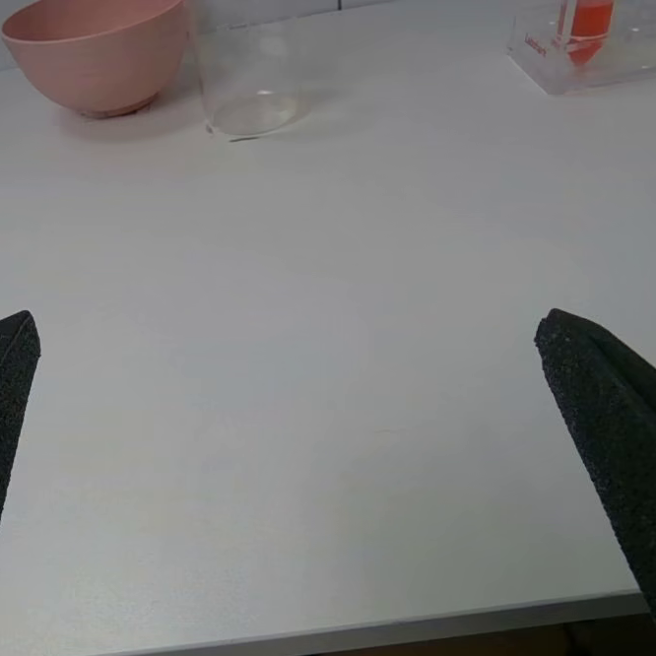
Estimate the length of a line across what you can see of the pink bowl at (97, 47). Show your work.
True span ≈ 12.4 cm
Edge pixels: (15, 58), (181, 58)
Apparent span = 181 - 15 = 166 px
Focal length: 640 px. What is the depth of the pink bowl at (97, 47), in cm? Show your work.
Distance from the camera = focal length * true span / apparent span = 640 * 12.4 / 166 = 47.8 cm
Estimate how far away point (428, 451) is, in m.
0.251
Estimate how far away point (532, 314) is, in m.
0.292
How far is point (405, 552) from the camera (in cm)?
22.4
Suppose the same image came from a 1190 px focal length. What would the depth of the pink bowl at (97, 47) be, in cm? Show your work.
Distance from the camera = focal length * true span / apparent span = 1190 * 12.4 / 166 = 88.9 cm
